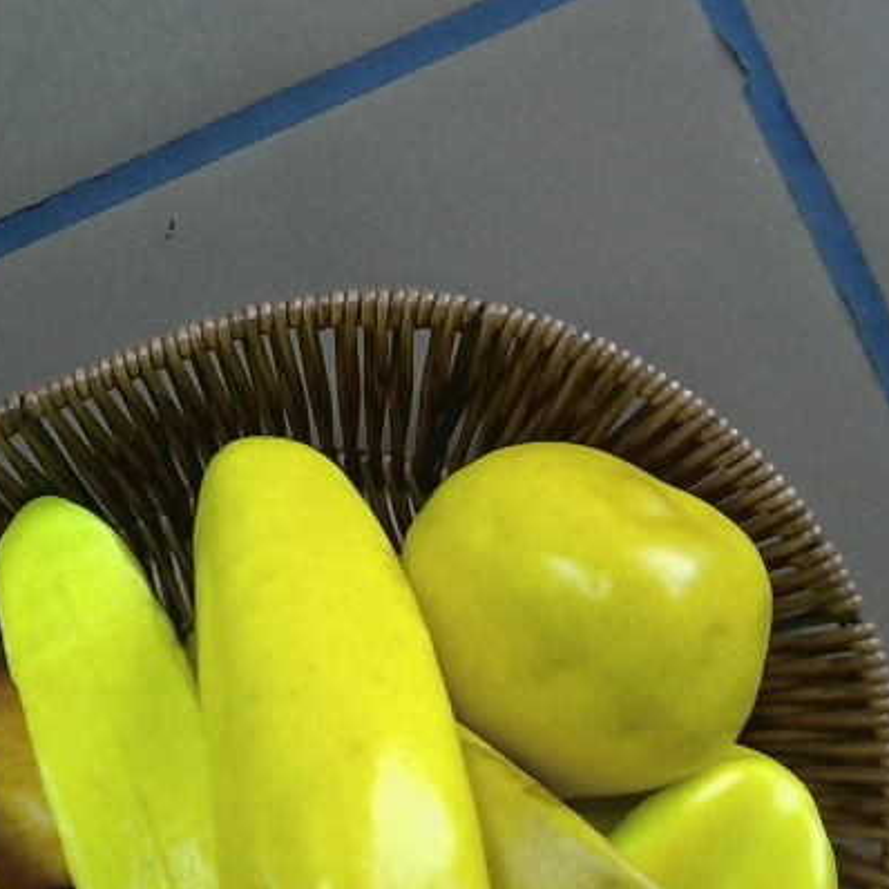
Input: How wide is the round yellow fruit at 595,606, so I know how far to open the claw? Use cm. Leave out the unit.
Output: 7.4
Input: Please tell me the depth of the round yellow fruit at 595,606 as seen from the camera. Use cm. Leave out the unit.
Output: 19.2
